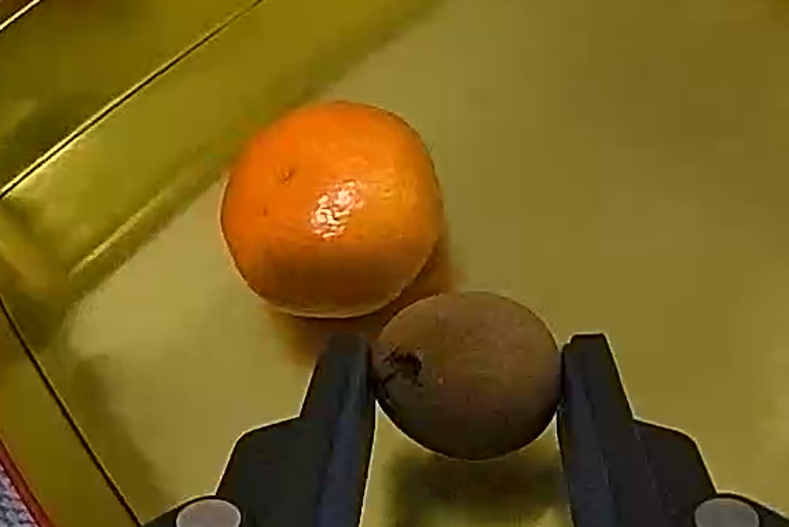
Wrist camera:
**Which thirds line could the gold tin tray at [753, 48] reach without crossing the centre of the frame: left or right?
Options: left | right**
right

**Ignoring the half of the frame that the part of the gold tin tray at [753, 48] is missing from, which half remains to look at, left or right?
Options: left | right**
right

